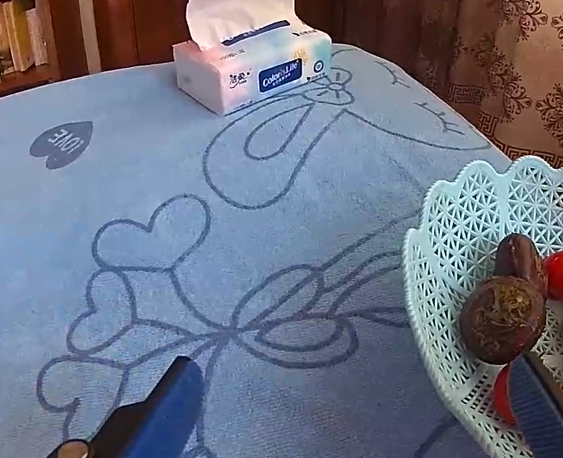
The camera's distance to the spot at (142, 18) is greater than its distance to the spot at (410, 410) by 1036 millimeters.
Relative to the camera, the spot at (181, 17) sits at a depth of 1232 millimeters.
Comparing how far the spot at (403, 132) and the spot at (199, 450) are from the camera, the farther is the spot at (403, 132).
